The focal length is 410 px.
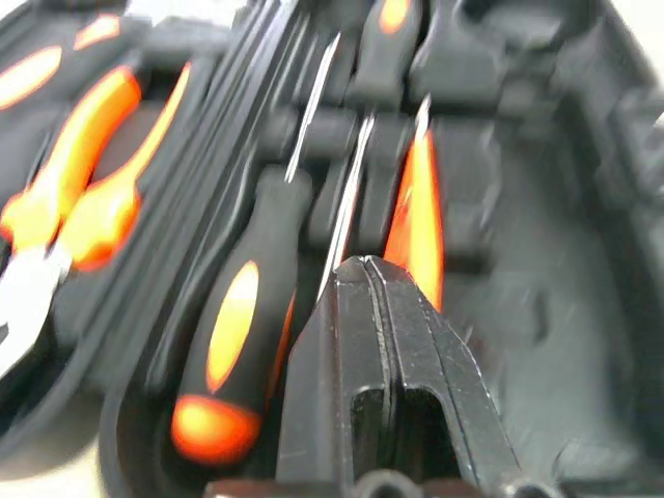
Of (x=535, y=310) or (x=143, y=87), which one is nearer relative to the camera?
(x=535, y=310)

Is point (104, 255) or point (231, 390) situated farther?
point (104, 255)

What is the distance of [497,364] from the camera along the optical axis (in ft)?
0.358

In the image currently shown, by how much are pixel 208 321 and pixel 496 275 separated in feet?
0.279

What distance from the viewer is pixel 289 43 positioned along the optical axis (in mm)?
177

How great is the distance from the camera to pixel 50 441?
94mm

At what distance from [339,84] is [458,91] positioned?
0.155 ft

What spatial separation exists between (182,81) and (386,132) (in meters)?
0.083

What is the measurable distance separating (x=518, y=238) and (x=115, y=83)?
163 mm

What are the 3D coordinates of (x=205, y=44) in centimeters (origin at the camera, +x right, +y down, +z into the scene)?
(-5.5, -9.0, 17.8)

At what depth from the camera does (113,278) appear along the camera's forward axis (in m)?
0.111

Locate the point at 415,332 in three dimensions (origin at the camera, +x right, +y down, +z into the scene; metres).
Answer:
(0.018, 0.017, 0.087)

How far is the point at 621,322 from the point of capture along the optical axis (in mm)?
113

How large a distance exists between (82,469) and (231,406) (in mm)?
43

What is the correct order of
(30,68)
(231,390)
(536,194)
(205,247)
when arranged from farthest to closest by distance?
(30,68), (536,194), (205,247), (231,390)

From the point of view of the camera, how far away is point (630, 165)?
0.121m

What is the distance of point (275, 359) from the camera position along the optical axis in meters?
0.102

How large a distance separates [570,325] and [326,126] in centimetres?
10.0

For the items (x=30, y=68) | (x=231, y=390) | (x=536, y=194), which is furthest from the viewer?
(x=30, y=68)

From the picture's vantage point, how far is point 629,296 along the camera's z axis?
0.369 feet

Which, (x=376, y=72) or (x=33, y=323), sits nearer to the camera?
(x=33, y=323)

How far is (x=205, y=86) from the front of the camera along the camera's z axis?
0.515 feet

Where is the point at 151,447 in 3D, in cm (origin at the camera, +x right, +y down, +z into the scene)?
(-4.0, 4.5, 9.2)
